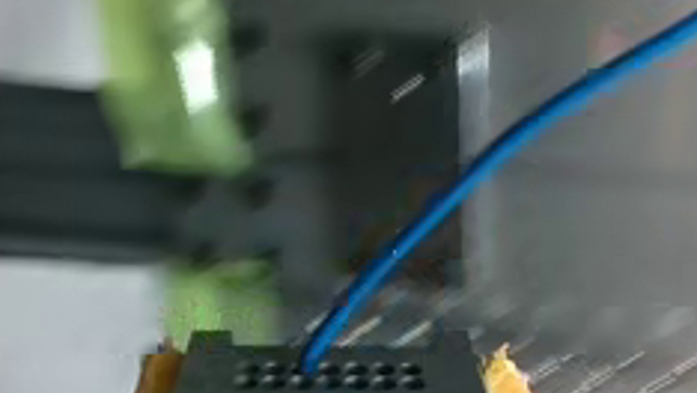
[request] Give me the range from the camera to the point at <510, 284>. (in cm) Just the number.
[reply] 33.6
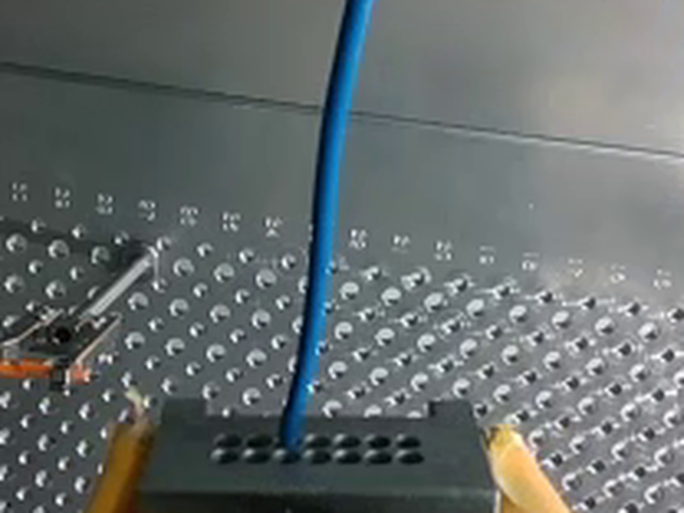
[request] Give me the range from the camera to the point at <356, 97>. (in cm) Just the number.
[reply] 44.7
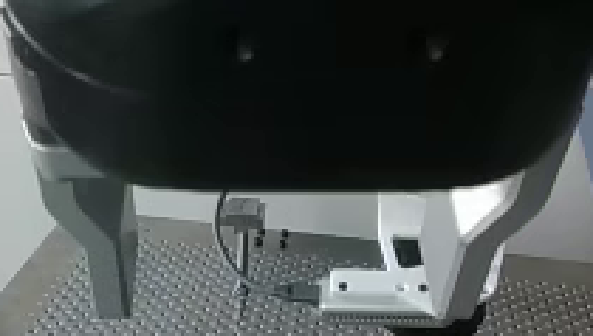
[request] Give me the range from the camera to the point at <487, 323>. (in cm) Just the number.
[reply] 90.6
